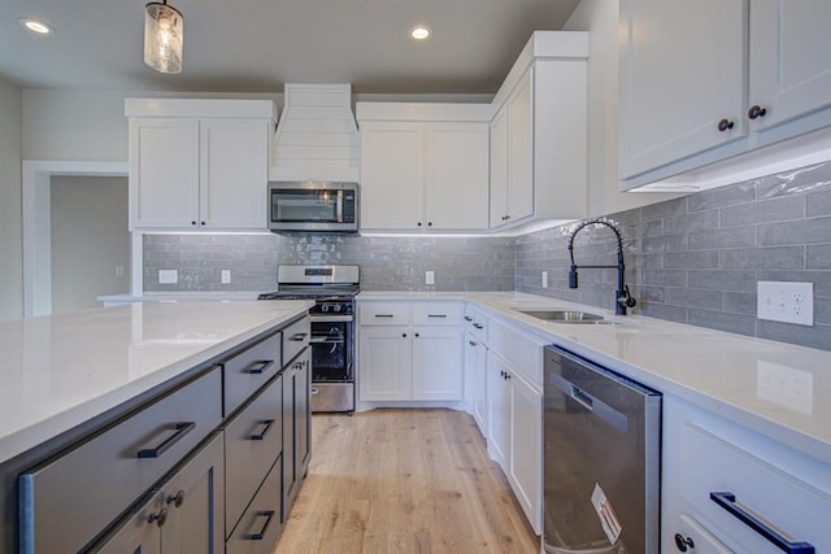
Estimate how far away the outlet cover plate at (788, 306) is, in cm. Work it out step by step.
Edges: (756, 303), (813, 303)
Real span: about 16.2 cm
Apparent span = 813 - 756 = 57 px
Focal length: about 390 px
Depth = focal length * real span / apparent span = 390 * 16.2 / 57 = 110.8 cm
